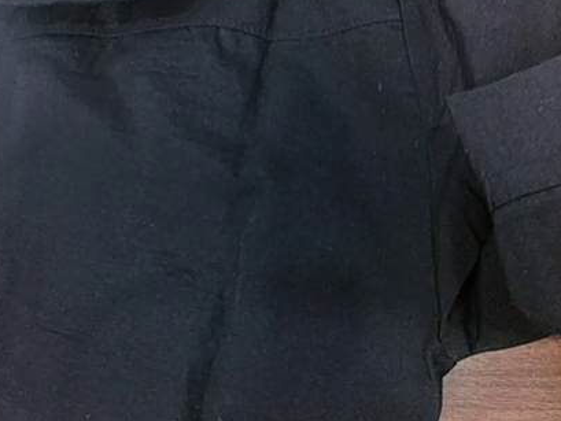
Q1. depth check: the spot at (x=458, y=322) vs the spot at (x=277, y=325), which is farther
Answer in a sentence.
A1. The more distant is the spot at (x=277, y=325).

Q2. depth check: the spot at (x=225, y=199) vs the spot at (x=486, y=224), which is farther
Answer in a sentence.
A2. The more distant is the spot at (x=225, y=199).

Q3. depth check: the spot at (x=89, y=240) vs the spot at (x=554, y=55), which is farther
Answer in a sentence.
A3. The more distant is the spot at (x=89, y=240).

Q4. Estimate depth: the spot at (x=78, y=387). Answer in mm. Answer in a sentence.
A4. That's 195 mm.

